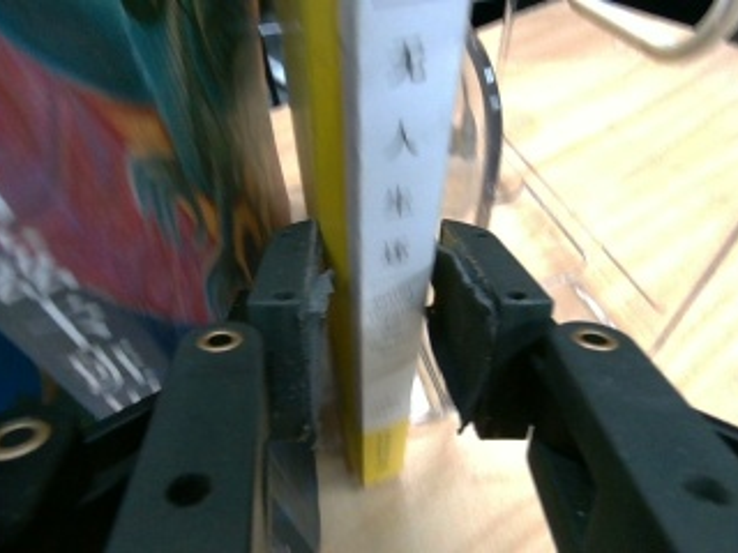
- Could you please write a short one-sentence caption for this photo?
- A black gripper holds a slim white and yellow item upright over a wooden surface.
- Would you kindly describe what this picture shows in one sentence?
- Two dark gripper jaws close around an upright, book-like object with a white edge bearing dark characters and a yellow side, with a colorful illustrated item to the left and clear plastic pieces on a light wooden surface behind.
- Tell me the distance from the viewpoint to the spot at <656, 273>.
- Maybe 222 millimetres.
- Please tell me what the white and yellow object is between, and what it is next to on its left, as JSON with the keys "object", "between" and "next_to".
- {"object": "white and yellow book-like object", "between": "black gripper jaws", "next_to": "colorful illustrated item"}
